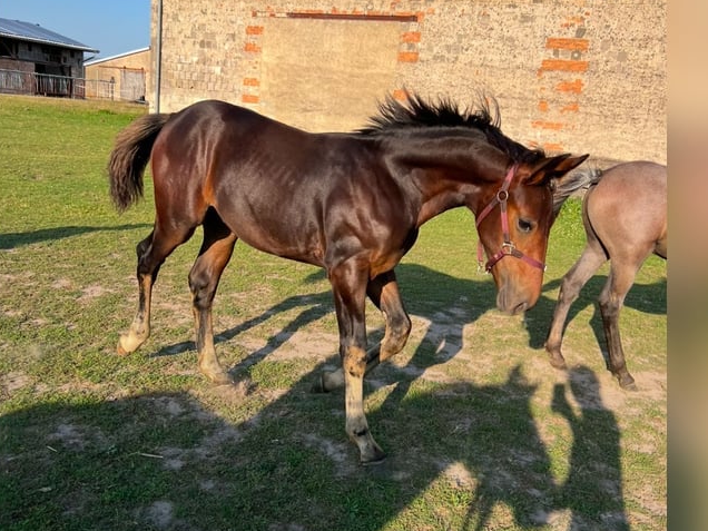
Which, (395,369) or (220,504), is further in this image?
(395,369)

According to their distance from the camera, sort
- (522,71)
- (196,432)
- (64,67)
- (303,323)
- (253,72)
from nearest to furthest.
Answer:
(196,432), (303,323), (522,71), (253,72), (64,67)

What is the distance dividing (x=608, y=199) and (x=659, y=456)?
215 centimetres

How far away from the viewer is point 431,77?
44.1 feet

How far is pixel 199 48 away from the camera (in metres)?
15.2

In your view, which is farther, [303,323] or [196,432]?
[303,323]

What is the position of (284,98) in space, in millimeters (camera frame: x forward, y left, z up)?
(14769, 1833, 4377)

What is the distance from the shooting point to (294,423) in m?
3.45

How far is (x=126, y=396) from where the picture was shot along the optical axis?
3533 mm

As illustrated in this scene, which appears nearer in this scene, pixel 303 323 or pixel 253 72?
pixel 303 323

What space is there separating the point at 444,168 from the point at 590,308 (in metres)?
4.30

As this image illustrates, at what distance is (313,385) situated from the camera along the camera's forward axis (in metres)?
3.91

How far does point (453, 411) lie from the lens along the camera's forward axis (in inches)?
151

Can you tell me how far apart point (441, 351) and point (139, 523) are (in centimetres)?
302

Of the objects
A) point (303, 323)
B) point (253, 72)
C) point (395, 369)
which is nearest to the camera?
point (395, 369)

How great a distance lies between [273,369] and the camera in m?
4.20

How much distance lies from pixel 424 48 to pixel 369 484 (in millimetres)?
12291

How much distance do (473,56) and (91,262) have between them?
32.7ft

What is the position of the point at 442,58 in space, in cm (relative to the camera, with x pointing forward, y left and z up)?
(1325, -205, 481)

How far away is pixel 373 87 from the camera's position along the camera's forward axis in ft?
46.2

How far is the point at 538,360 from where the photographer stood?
495 cm

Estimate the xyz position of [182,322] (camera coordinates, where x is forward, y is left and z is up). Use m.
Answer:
(4.88, 1.51, -0.50)

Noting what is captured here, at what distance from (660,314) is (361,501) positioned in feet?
16.9
